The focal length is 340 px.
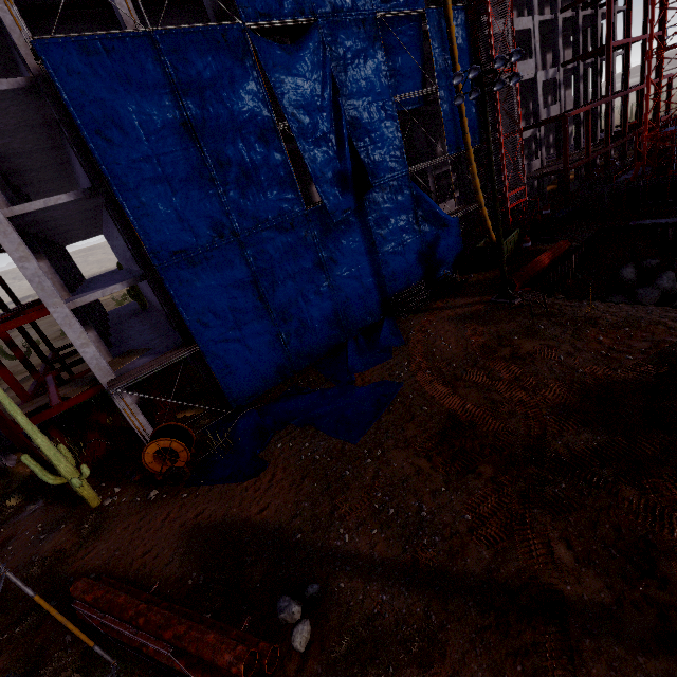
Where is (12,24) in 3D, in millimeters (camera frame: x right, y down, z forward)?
(-11750, -11292, 12188)

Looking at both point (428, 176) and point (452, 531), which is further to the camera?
point (428, 176)

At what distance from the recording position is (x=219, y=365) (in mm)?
16891

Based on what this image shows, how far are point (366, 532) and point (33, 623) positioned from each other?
10.5m

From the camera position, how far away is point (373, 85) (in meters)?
18.9

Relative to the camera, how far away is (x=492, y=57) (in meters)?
22.3

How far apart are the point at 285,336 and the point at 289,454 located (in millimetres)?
7018

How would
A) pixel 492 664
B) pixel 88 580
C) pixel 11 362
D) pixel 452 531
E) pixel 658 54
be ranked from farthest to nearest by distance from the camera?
pixel 11 362
pixel 658 54
pixel 88 580
pixel 452 531
pixel 492 664

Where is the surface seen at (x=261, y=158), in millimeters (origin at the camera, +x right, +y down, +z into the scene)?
(-3675, -8642, 16219)

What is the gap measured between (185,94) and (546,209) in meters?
27.9

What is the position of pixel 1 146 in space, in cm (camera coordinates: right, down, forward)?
(-1715, -978, 1723)

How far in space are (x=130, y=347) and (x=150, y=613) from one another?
16.2 m

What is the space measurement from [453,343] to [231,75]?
52.3 feet

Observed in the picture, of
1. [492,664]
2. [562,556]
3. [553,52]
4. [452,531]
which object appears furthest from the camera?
[553,52]

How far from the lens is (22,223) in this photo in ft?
51.1

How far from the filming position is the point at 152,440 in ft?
44.7

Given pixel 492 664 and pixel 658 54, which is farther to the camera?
pixel 658 54

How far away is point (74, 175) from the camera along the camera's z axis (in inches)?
999

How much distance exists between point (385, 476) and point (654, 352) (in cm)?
1073

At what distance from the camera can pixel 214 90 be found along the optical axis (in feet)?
47.9

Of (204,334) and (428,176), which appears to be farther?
(428,176)

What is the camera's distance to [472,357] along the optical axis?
612 inches

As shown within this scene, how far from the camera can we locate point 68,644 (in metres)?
9.39
